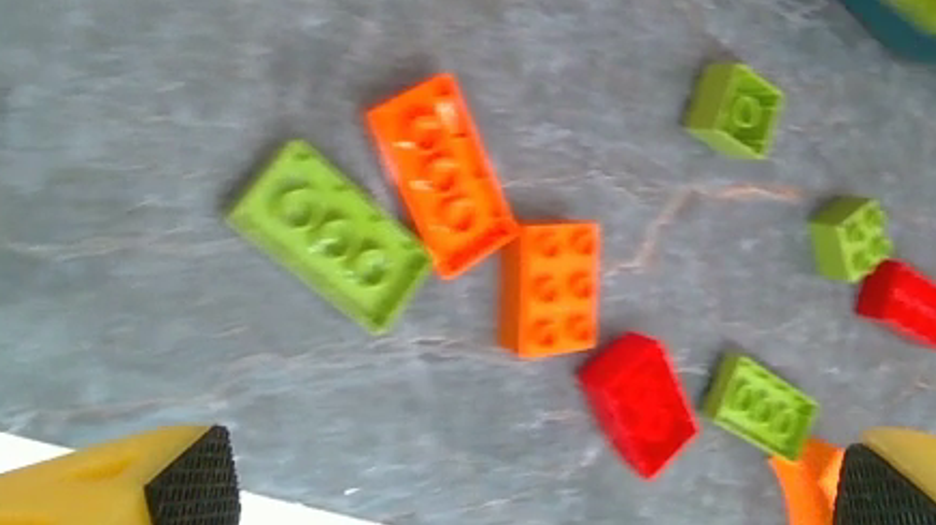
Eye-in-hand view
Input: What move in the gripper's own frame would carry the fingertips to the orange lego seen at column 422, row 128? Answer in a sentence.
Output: The fingertips will meet the orange lego seen at column 422, row 128 after a gripper-frame move of 3.9 centimetres left, 4.6 centimetres down and 19.4 centimetres forward.
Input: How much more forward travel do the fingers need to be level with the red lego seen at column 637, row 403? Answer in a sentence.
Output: The red lego seen at column 637, row 403 is 18.7 centimetres ahead.
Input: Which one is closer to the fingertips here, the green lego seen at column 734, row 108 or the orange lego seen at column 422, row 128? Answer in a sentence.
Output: It would be the orange lego.
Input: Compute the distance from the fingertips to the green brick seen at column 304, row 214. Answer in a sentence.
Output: The fingertips are 18.7 centimetres from the green brick seen at column 304, row 214.
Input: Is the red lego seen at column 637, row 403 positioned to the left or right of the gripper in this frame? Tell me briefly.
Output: My answer: right.
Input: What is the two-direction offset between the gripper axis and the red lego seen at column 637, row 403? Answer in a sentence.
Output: The alignment correction needed for the red lego seen at column 637, row 403 in the tool frame is 4.0 centimetres right and 16.1 centimetres down.
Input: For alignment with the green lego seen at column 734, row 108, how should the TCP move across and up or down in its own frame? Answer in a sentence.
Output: The sideways and vertical offset from the gripper's axis to the green lego seen at column 734, row 108 is 8.3 centimetres right and 6.6 centimetres down.
